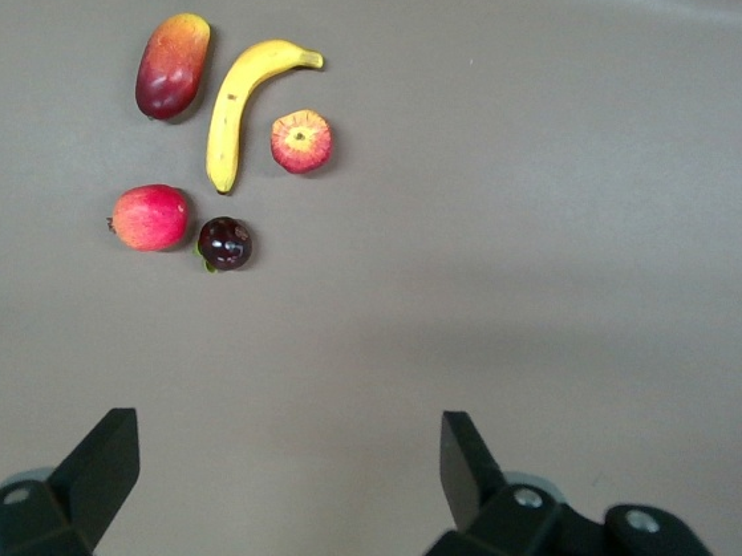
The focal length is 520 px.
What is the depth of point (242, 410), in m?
0.623
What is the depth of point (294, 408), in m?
0.622
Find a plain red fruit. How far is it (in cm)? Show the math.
Position in the image: (150, 214)
Edge pixels: (112, 217), (187, 217)
Size in the image = 187 - 112 = 75 px
Physical size ≈ 7.9 cm
Distance = focal length * physical size / size in the image = 520 * 7.9 / 75 = 54.8 cm
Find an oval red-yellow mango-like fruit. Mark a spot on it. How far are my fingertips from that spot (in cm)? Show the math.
Where the fingertips would meet: at (289, 437), depth ≈ 16.4 cm
Oval red-yellow mango-like fruit: at (171, 68), depth ≈ 54.5 cm
Ahead = object depth - fingertip depth = 54.5 - 16.4 = 38.1 cm
Right of the fingertips ≈ -14.9 cm
Down from the fingertips ≈ -24.8 cm
Distance = sqrt(ahead^2 + right^2 + down^2) = sqrt(38.1^2 + (-14.9)^2 + (-24.8)^2) = 47.8 cm
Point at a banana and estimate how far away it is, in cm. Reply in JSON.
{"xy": [274, 57], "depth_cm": 56.4}
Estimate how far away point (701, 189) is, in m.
0.600
